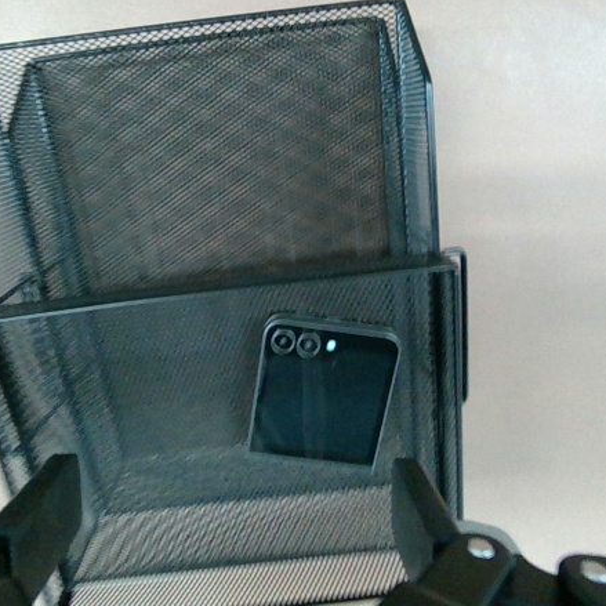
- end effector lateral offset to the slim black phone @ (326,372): 3.8 centimeters right
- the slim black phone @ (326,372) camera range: 28.0 centimeters
